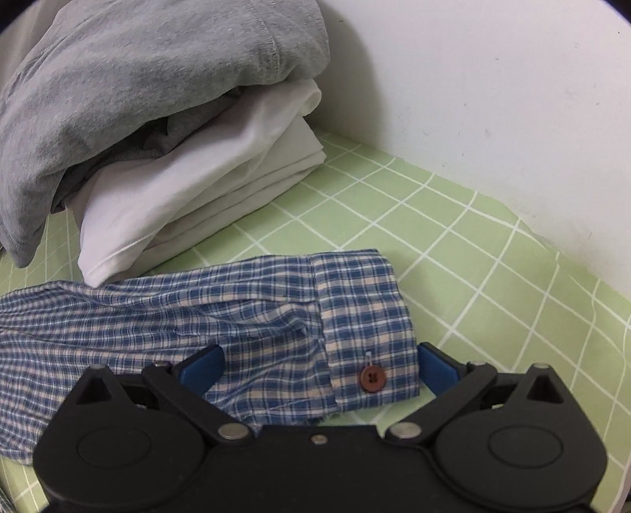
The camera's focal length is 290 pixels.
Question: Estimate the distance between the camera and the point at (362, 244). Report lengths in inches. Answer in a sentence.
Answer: I'd estimate 8.1 inches.

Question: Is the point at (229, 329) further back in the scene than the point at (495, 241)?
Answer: No

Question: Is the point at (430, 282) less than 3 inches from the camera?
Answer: No

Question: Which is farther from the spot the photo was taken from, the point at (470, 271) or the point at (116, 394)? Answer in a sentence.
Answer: That's the point at (470, 271).

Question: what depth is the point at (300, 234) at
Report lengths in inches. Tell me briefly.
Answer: Roughly 8.5 inches.

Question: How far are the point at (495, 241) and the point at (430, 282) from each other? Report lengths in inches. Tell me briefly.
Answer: Somewhere around 3.0 inches.

